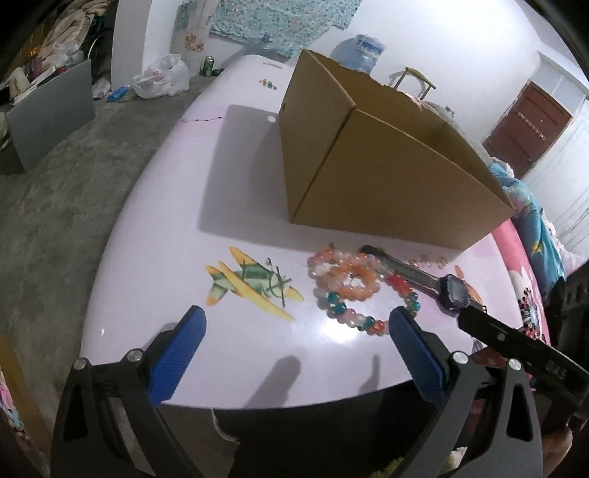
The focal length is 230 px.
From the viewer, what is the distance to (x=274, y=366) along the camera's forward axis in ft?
0.45

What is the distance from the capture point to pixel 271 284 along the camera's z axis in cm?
16.6

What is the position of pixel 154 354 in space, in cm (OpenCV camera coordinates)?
(-5.2, 3.9, 6.5)

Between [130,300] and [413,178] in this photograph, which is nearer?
[130,300]

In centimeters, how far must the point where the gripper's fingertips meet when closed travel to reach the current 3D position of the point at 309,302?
4.1

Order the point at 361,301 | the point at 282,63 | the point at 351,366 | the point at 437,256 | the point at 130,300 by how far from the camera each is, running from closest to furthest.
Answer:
the point at 130,300 < the point at 351,366 < the point at 361,301 < the point at 437,256 < the point at 282,63

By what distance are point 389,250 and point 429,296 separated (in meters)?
0.07

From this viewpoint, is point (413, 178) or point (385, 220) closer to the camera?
point (413, 178)

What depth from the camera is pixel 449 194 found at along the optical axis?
0.568ft

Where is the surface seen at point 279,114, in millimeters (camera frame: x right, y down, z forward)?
(-22, -197, 293)

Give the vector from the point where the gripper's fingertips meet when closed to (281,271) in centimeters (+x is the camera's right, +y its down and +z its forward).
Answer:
(-1.0, -1.6, 4.3)

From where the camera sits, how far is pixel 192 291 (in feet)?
0.47

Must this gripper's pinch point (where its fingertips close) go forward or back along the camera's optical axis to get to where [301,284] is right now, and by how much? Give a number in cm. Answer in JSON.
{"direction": "forward", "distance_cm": 4.4}

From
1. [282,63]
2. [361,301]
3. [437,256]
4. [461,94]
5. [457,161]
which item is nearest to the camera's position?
[361,301]

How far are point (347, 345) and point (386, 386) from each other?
2.09 inches

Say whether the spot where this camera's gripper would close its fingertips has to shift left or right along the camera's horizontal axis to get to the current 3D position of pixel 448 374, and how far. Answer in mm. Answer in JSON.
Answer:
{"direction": "right", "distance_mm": 54}

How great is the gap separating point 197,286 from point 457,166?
22.0 centimetres

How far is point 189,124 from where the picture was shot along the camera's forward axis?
231 millimetres

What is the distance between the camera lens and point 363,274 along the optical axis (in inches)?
7.81

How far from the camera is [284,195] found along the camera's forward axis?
21.7 cm

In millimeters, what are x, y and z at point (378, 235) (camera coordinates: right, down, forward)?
(90, -13, 234)

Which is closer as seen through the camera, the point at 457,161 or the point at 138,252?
the point at 138,252

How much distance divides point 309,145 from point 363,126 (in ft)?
0.20

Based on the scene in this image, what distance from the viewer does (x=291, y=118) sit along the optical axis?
23.3 cm

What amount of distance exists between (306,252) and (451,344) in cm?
19.7

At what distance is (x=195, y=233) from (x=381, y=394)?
0.687ft

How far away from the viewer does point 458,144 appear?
0.968ft
